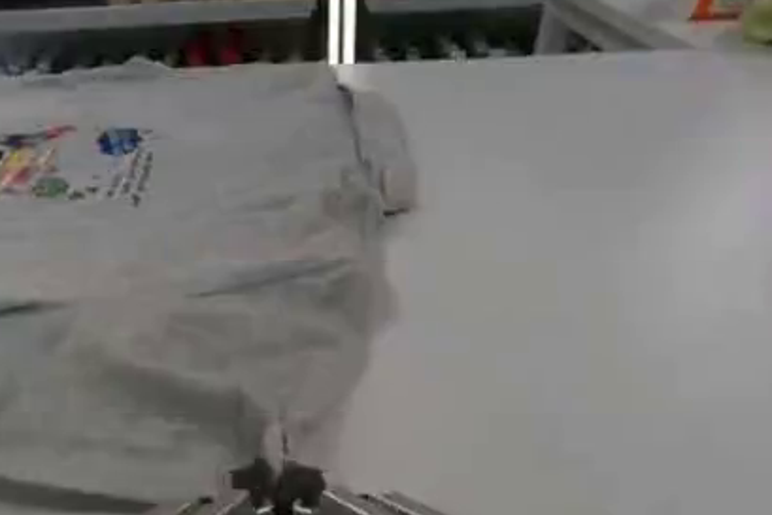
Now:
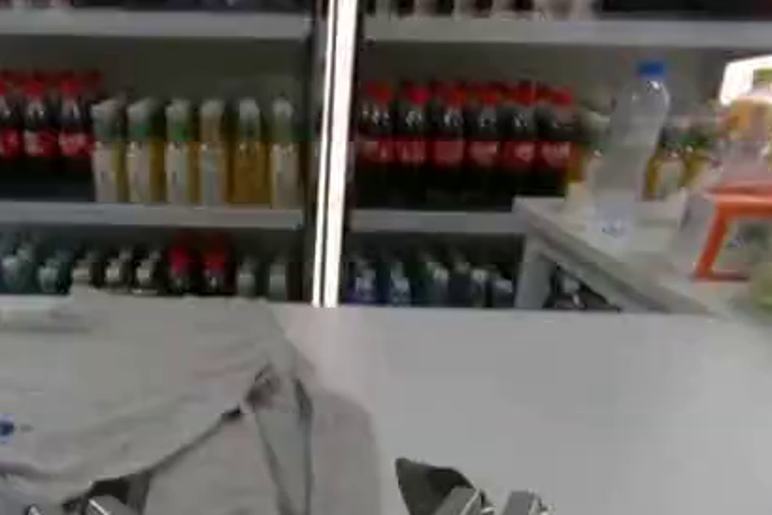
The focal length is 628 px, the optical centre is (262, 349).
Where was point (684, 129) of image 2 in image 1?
out of view
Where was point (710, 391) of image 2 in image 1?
[661, 104]
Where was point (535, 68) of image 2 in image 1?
out of view
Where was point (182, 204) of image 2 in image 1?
[192, 0]
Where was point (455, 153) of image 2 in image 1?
out of view
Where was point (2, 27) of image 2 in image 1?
out of view
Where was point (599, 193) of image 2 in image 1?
out of view
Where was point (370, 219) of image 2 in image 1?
out of view
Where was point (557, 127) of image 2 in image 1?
out of view
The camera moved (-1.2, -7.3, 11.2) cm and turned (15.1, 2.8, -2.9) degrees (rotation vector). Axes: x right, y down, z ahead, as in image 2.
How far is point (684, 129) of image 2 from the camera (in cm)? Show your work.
Same point in image 1: out of view, so can't triangulate
Depth ~ 122.6 cm
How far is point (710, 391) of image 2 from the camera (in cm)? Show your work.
Same point in image 1: (661, 104)
Lens distortion: small
Corrected for the turn = (661, 104) rotated by (-15.1, -2.8, 2.9) degrees = (604, 302)
Parallax in x = 604 - 710 = -106 px
Pixels from centre = 604 - 262 = 342 px
Depth = (focal length * move right - pixels from centre * move ahead) / parallax = (628 * (-1.2) - 342 * 11.2) / (-106) = (-753.6 - 3830.4) / (-106) = -4584 / (-106) = 43.2 cm
